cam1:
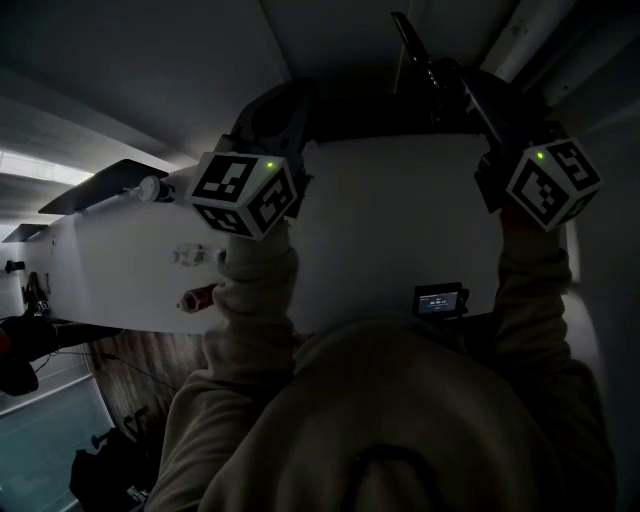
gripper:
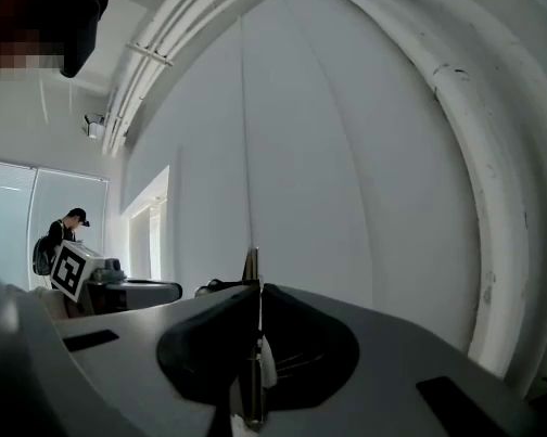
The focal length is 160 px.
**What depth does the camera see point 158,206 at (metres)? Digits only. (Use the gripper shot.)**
1.315

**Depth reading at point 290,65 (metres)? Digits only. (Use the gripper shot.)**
0.412

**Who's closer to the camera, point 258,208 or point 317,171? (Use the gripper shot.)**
point 317,171

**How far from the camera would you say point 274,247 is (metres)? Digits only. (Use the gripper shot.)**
0.426

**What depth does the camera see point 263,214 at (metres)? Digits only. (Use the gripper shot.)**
0.450

